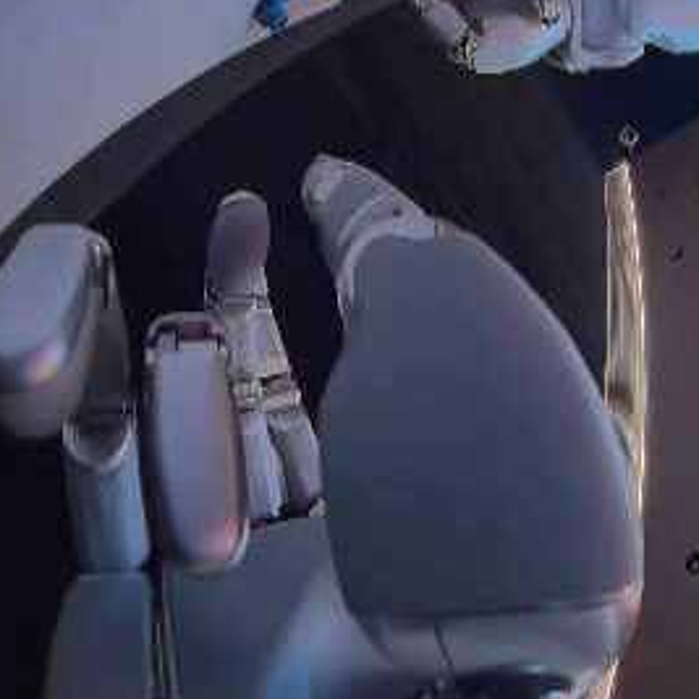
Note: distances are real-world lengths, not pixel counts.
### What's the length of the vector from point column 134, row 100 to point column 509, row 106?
Roughly 178 centimetres.

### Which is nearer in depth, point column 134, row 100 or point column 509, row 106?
Point column 134, row 100.

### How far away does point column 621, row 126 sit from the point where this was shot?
Roughly 203 centimetres.

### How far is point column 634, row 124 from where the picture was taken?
Roughly 196 centimetres.

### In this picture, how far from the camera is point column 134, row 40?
Roughly 13 centimetres.

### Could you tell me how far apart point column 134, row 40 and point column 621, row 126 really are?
Roughly 317 centimetres.

